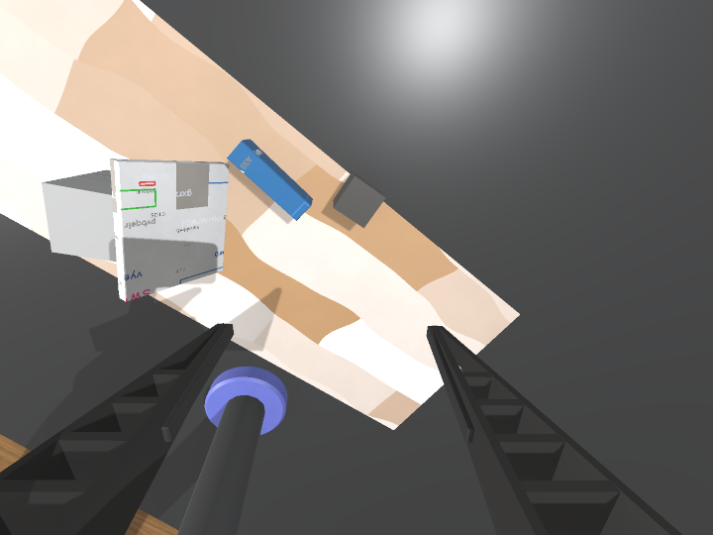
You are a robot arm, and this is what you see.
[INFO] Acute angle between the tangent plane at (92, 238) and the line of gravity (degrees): 90
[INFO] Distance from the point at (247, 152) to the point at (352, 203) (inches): 4
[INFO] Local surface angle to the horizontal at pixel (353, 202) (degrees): 0
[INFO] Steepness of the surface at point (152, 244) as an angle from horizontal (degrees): 58
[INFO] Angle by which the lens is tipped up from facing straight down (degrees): 24
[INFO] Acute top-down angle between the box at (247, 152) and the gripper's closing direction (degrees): 44
